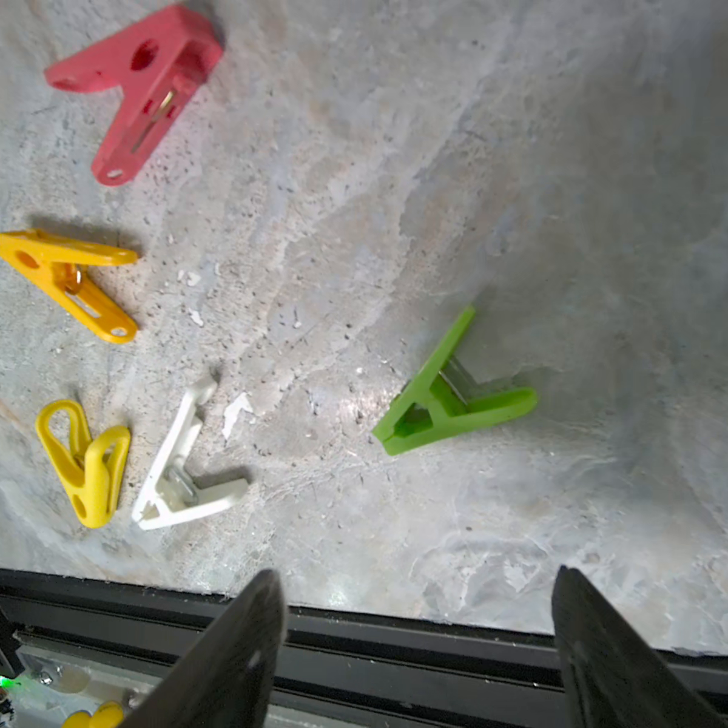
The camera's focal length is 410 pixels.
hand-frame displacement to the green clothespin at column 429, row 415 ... 0.5 cm to the right, 2.2 cm up and 3.6 cm forward.
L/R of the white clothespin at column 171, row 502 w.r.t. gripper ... Left.
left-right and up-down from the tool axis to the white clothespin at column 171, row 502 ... 9.4 cm to the left and 3.0 cm down.
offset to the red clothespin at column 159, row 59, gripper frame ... 6.7 cm to the left, 10.6 cm up and 6.6 cm forward.
